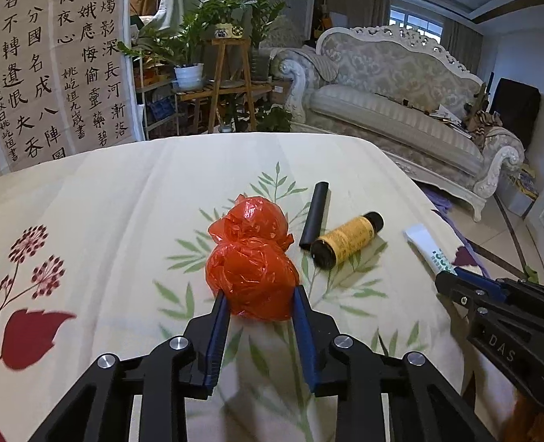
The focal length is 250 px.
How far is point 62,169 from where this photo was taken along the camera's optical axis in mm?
254

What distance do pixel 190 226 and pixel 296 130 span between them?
1.621m

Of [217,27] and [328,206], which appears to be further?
[217,27]

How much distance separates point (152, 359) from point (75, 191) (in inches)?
10.14

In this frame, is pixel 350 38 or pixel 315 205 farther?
pixel 350 38

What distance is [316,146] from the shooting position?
1.081ft

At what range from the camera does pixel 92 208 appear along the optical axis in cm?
19.9

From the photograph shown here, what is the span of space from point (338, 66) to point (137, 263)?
2.237m

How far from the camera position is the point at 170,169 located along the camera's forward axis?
0.256 m

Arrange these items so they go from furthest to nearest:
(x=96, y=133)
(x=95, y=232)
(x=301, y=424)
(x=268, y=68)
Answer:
(x=268, y=68)
(x=96, y=133)
(x=95, y=232)
(x=301, y=424)

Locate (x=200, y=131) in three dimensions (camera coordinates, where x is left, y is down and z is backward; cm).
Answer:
(44.1, -56.6, -143.3)

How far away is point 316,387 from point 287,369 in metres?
0.063

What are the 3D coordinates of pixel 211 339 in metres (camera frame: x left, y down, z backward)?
(0.022, 0.043, -0.080)

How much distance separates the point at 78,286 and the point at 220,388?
126 mm

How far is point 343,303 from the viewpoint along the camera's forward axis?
0.500 feet

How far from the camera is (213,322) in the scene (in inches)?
3.52

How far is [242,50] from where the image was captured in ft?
3.422

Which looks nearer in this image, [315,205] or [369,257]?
[369,257]

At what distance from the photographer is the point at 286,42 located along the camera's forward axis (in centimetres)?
285.7

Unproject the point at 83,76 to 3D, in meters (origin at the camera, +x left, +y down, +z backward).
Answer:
(0.694, -0.567, -0.601)

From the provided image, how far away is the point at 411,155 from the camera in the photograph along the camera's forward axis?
1.394 metres

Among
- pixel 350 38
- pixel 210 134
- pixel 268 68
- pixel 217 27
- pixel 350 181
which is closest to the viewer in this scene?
pixel 350 181

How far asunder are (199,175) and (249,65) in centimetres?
119.5
